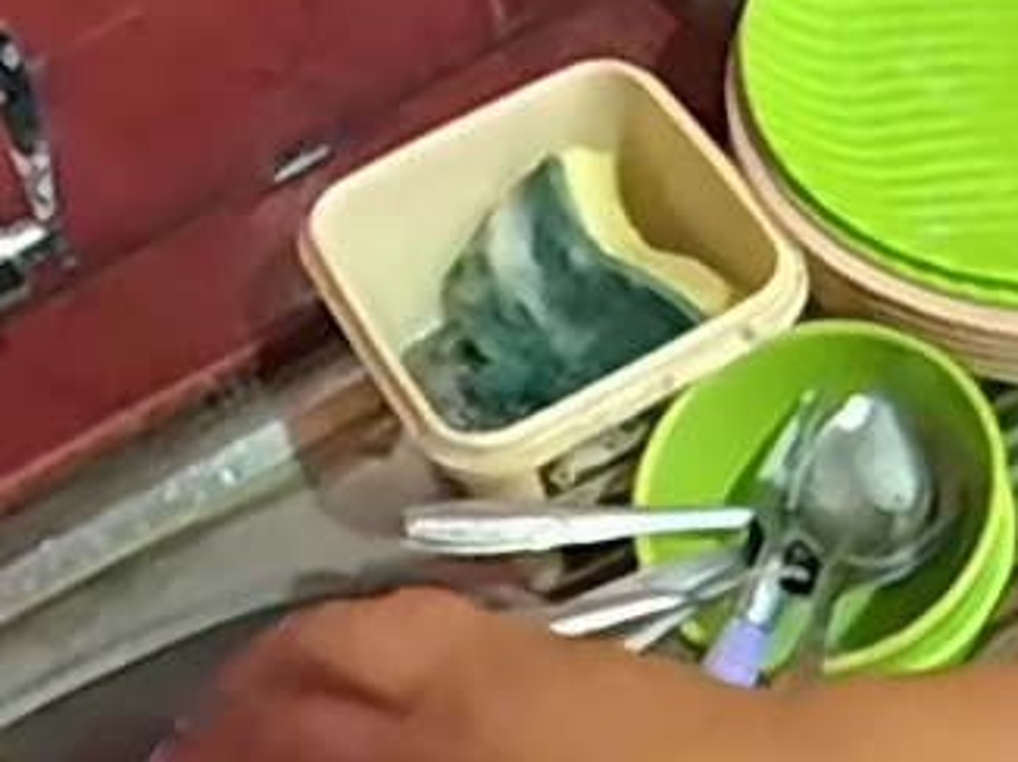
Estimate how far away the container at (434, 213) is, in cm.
63.7
